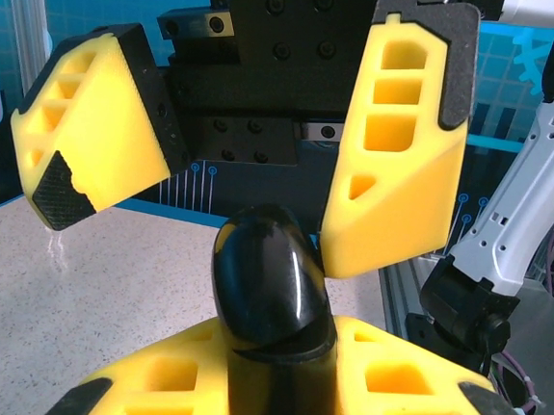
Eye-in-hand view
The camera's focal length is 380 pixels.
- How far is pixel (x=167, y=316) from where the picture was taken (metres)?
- 0.493 metres
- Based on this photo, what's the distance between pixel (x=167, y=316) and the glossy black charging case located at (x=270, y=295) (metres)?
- 0.472 metres
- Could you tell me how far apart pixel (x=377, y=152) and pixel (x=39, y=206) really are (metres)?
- 0.088 metres
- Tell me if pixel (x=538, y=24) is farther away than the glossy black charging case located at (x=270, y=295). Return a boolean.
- true
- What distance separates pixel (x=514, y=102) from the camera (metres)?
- 0.617 metres
